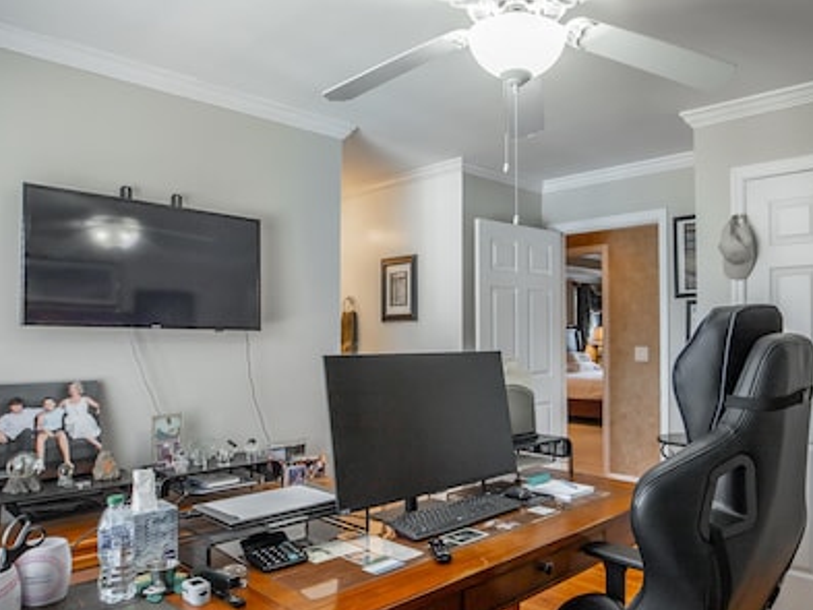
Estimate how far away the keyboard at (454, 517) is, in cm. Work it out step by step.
Opposite edges: (395, 534), (508, 495)
True span ~ 32.9 cm
Span in pixels = sqrt((508 - 395)**2 + (534 - 495)**2) = 120 px
Focal length ~ 630 px
Depth = focal length * true span / span in pixels = 630 * 32.9 / 120 = 172.7 cm
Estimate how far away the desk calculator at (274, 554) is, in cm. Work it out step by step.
Opposite edges: (242, 552), (306, 552)
True span ~ 15.2 cm
Span in pixels = 306 - 242 = 64 px
Depth = focal length * true span / span in pixels = 630 * 15.2 / 64 = 149.6 cm
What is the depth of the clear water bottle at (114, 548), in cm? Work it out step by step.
Opposite edges: (114, 493), (117, 604)
True span ~ 22.2 cm
Span in pixels = sqrt((117 - 114)**2 + (604 - 493)**2) = 111 px
Depth = focal length * true span / span in pixels = 630 * 22.2 / 111 = 126.0 cm
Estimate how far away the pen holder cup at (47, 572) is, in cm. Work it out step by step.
Opposite edges: (43, 538), (43, 607)
True span ~ 13.1 cm
Span in pixels = 607 - 538 = 69 px
Depth = focal length * true span / span in pixels = 630 * 13.1 / 69 = 119.6 cm
